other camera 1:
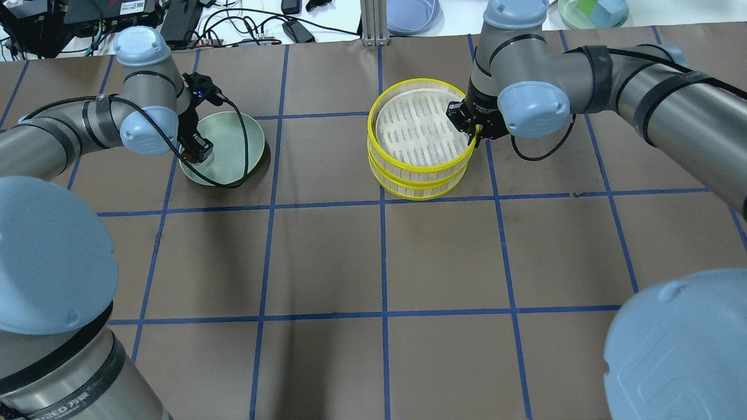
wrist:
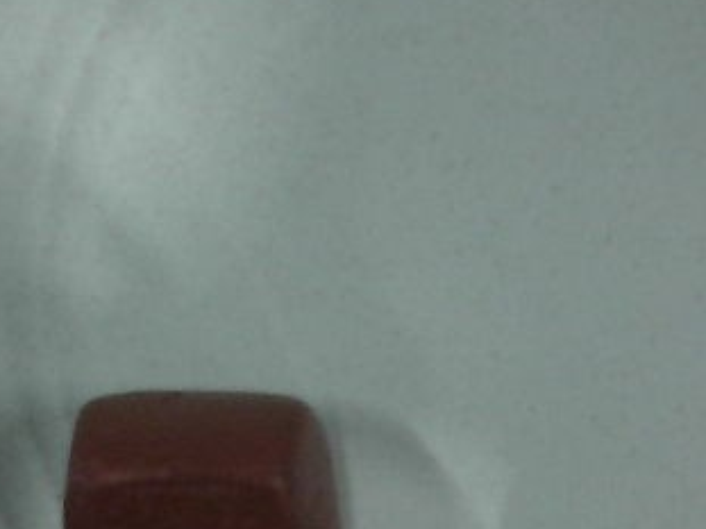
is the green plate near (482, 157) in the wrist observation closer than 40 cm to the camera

Yes

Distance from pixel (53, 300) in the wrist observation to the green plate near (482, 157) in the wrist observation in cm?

6.8 cm

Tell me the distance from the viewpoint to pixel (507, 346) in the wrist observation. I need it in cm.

16.1 cm

